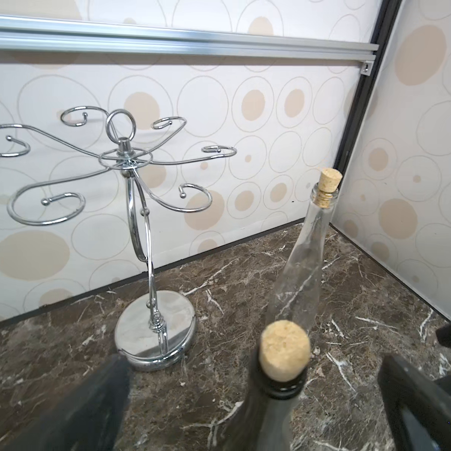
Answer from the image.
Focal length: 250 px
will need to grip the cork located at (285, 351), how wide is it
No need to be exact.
approximately 2 centimetres
